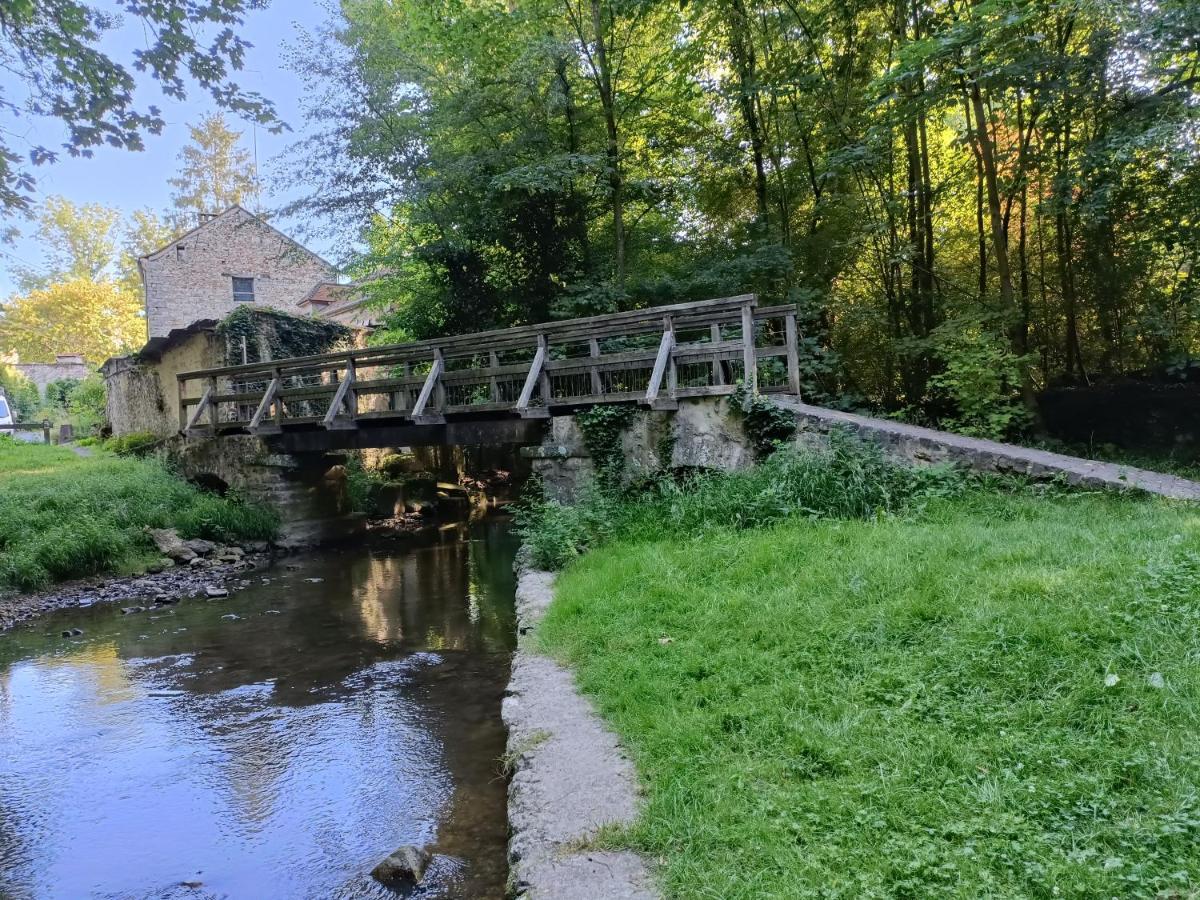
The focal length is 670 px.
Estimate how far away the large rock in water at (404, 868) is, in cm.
351.2
